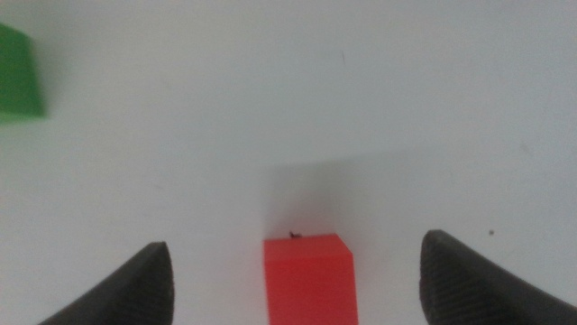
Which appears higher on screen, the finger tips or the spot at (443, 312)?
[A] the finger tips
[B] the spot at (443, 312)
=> [A]
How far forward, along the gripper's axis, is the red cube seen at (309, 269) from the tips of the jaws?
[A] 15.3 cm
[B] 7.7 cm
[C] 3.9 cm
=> [B]
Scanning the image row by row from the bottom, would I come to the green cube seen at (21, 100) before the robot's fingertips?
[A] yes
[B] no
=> [B]
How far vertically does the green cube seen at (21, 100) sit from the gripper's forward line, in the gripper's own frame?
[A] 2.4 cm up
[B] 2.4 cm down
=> [A]
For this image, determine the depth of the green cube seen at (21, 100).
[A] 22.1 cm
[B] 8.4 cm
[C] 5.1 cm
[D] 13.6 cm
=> [A]
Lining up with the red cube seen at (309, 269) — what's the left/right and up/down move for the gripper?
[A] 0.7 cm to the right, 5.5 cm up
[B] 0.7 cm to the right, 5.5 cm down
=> [B]
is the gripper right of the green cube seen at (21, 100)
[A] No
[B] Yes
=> [B]
